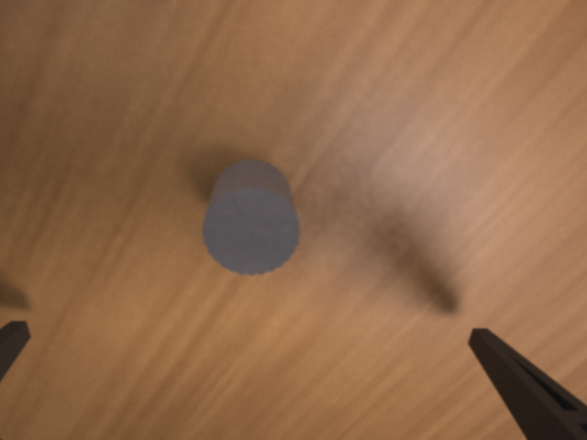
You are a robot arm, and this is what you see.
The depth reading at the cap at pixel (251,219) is 6 cm.
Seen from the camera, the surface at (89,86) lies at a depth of 7 cm.
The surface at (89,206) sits 8 cm from the camera.
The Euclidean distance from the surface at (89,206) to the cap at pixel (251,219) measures 4 cm.
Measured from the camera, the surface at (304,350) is 10 cm away.
